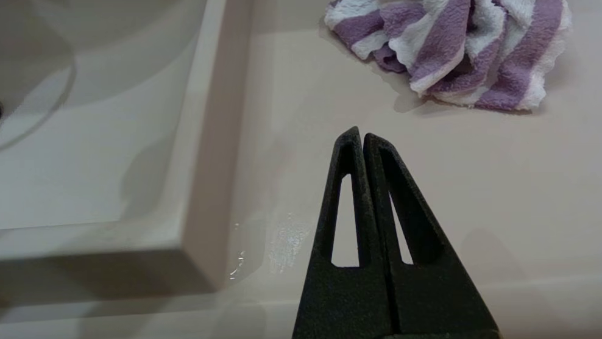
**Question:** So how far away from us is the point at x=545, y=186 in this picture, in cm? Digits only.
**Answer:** 22.1

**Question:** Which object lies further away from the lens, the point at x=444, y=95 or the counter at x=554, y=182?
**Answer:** point at x=444, y=95

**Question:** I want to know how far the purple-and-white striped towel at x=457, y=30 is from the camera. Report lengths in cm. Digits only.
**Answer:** 22.8

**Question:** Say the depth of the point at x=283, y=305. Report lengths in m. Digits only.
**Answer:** 0.209

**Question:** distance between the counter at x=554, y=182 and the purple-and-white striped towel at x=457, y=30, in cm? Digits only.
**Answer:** 10.9

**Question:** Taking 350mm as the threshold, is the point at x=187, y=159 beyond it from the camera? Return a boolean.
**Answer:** False

